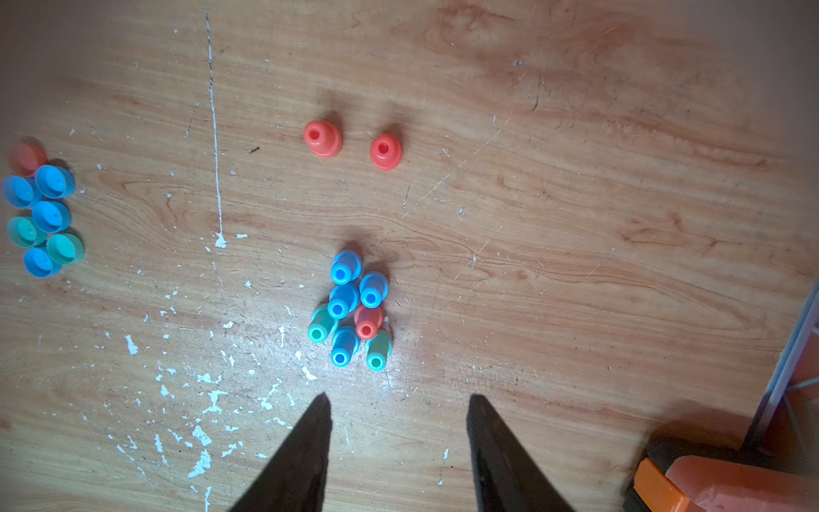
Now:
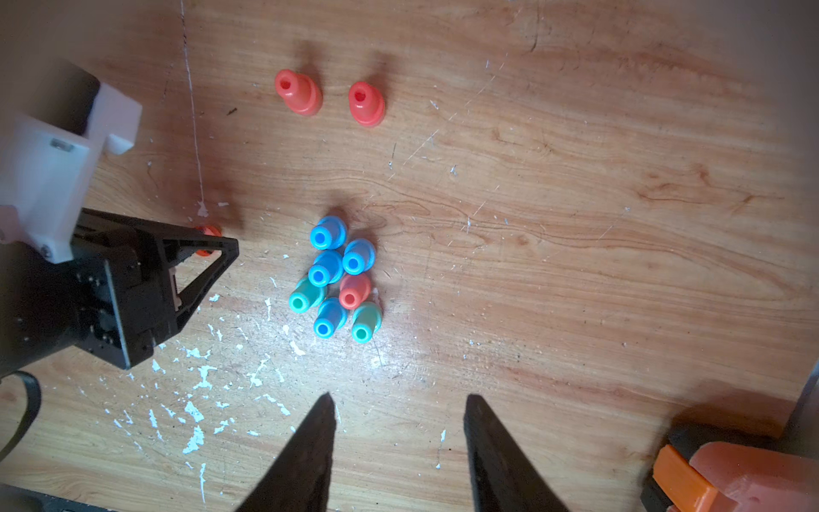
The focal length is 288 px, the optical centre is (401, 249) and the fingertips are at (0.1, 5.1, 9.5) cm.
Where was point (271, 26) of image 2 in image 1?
[296, 75]
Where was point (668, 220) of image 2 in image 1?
[647, 260]
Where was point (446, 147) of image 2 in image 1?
[455, 191]
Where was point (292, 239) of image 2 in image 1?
[308, 270]
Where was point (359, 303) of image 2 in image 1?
[374, 333]
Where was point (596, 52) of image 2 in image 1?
[589, 114]
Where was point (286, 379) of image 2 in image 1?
[297, 403]
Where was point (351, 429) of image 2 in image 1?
[359, 450]
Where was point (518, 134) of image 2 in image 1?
[520, 181]
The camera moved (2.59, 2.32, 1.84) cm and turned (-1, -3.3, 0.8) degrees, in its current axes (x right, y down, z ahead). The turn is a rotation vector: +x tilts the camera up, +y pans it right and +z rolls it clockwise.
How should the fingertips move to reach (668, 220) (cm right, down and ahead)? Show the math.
Match in image 1: (647, 260)
Lens distortion: small, but non-square pixels can throw off triangulation
Depth by eye ~ 23.0 cm
Right of the camera = (x - centre x) * depth / focal length = (668 - 401) * 23.0 / 288 = 21.3 cm
Down from the camera = (y - centre y) * depth / focal length = (220 - 249) * 23.0 / 288 = -2.3 cm
Offset = (right, down, depth) - fingertips = (21.3, -2.3, 23.0) - (0.1, 5.1, 9.5) = (21.2, -7.4, 13.5) cm
Would the fingertips close on that exact spot? no
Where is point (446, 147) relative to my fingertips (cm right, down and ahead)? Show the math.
Match in image 1: (455, 191)
Lens distortion: small, but non-square pixels can throw off triangulation
Depth by eye ~ 23.2 cm
Right of the camera ~ 3.7 cm
Down from the camera ~ -7.7 cm
Offset = (right, down, depth) - fingertips = (3.7, -7.7, 23.2) - (0.1, 5.1, 9.5) = (3.6, -12.8, 13.7) cm
Would the fingertips close on that exact spot? no
